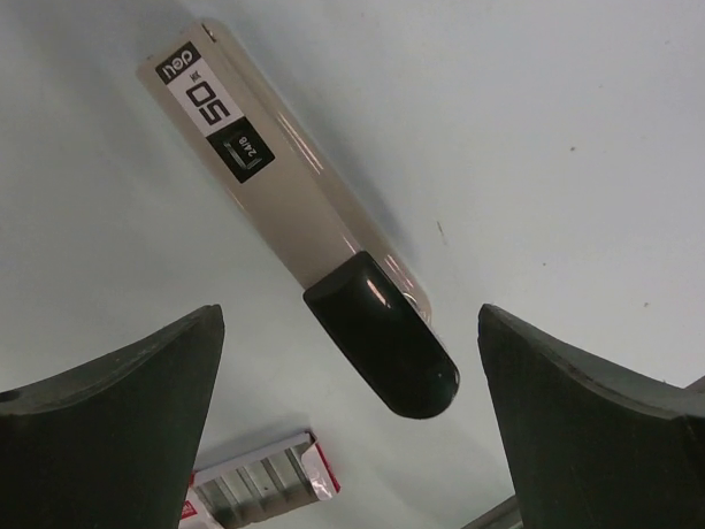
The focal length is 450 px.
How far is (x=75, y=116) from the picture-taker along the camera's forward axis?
0.16 meters

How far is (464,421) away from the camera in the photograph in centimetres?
24.2

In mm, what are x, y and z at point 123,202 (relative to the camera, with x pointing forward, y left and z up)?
(171, 89, 24)

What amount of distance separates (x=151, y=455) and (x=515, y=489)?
0.09 metres

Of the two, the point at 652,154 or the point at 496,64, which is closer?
the point at 496,64

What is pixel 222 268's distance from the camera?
0.614ft

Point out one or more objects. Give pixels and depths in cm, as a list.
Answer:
- stapler [288,190]: 13.8 cm

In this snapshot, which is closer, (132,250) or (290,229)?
(290,229)

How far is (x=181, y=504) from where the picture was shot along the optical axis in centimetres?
11.3

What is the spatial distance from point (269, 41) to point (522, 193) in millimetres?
123

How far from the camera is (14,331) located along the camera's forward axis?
0.18 metres

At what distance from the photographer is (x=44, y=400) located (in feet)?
0.23

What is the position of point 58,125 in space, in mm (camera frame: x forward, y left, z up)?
(158, 106, 50)

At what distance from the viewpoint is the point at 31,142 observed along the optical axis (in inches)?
6.23

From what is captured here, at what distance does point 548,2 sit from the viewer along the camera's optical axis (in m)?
0.17

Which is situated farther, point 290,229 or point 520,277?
point 520,277

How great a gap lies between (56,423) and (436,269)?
0.16 m

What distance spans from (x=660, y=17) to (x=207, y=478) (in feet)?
0.95
